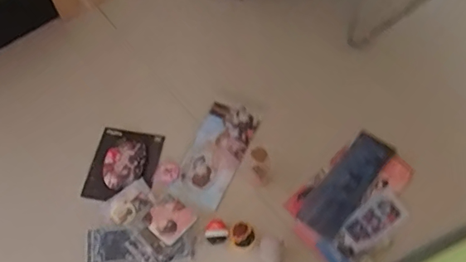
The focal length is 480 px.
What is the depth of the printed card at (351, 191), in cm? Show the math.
Opposite edges: (382, 141), (311, 230)
Real size ≈ 16.3 cm
Apparent size = √((382 - 311)² + (230 - 141)²) = 114 px
Distance from the camera = focal length × real size / apparent size = 480 × 16.3 / 114 = 68.6 cm
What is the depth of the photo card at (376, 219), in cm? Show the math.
Opposite edges: (341, 251), (398, 199)
Real size ≈ 10.7 cm
Apparent size = √((398 - 341)² + (251 - 199)²) = 77 px
Distance from the camera = focal length × real size / apparent size = 480 × 10.7 / 77 = 66.7 cm
